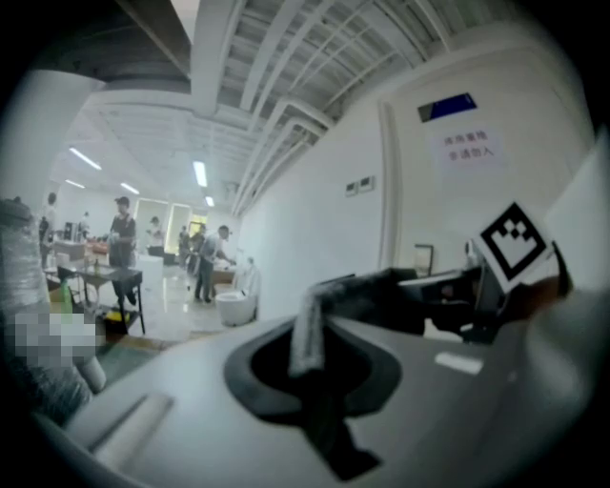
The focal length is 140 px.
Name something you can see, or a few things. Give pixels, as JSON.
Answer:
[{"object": "bag", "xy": [306, 330]}]

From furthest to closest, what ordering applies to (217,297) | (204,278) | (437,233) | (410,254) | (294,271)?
(204,278) > (217,297) > (294,271) > (410,254) > (437,233)

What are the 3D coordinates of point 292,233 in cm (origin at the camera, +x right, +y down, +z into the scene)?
(-15.1, -10.6, 147.9)

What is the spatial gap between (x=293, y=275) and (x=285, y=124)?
4.955 ft

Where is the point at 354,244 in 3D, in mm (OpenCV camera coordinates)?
(267, 2, 788)

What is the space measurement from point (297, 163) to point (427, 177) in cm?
151.2

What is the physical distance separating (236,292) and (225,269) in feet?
3.654

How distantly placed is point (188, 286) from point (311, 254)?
3.677 metres

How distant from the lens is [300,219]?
1.365 m

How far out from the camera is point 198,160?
1.764 metres

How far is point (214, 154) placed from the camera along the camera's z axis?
6.923ft

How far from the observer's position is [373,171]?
71.5cm

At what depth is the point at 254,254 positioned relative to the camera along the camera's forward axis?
2814mm

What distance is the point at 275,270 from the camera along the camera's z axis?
1737mm

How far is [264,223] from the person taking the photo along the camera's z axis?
2.481 meters

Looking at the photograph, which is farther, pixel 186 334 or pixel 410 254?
pixel 186 334

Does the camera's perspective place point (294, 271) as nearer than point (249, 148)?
Yes

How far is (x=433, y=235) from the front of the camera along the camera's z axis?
43.5cm
